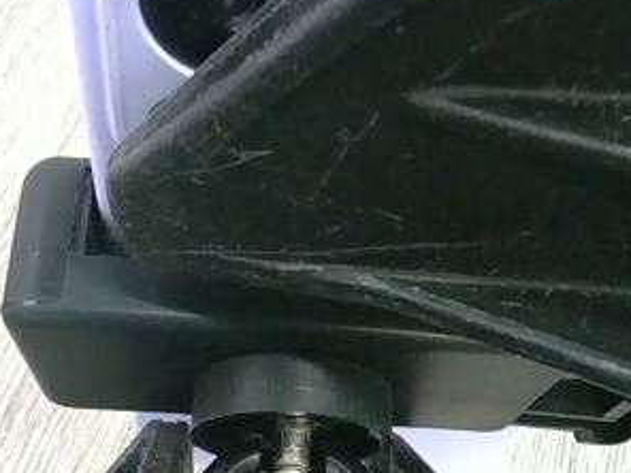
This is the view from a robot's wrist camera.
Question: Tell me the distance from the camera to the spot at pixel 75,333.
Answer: 3.8 inches.

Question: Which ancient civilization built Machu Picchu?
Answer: The Inca built Machu Picchu in the 15th century.

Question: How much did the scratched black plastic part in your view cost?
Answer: I can't tell its price.

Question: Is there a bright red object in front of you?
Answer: No, nothing bright red.

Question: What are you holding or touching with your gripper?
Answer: Black plastic parts overlap a pale purple object close to me, but I can't tell for sure which part is my gripper or whether it is holding anything.

